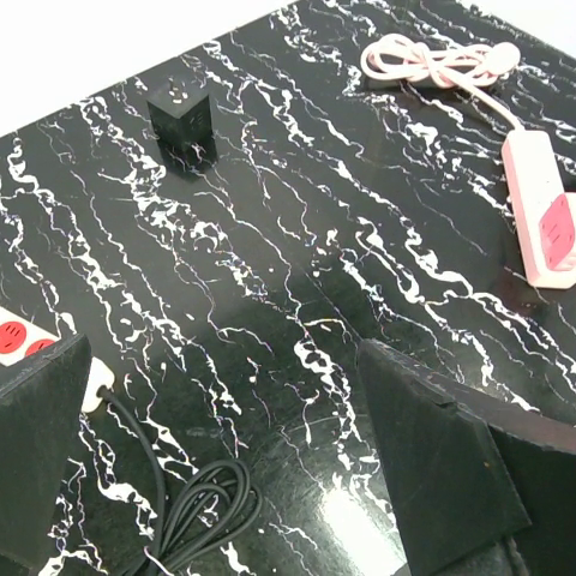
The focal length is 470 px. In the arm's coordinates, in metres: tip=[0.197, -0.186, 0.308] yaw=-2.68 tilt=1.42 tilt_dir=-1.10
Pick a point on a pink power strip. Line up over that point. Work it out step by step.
Pink power strip: pixel (555, 219)
Where the gripper would land: (254, 494)
Gap right in the picture ~ 0.295 m
Gap up in the picture ~ 0.233 m
Picture right, in the arm's axes = (cos(yaw), sin(yaw)) = (cos(-2.68), sin(-2.68)) = (-0.895, -0.445)
Picture up, in the arm's axes = (-sin(yaw), cos(yaw)) = (0.445, -0.895)
Move = gap right * picture right + gap up * picture up = 0.295 * (-0.895, -0.445) + 0.233 * (0.445, -0.895) = (-0.160, -0.340) m
Target = tip + move = (0.197, -0.186) + (-0.160, -0.340) = (0.037, -0.526) m
Length of the move = sqrt((-0.160)**2 + (-0.340)**2) = 0.376 m
Lined up already (within 0.02 m)? 0.376 >= 0.02, so no
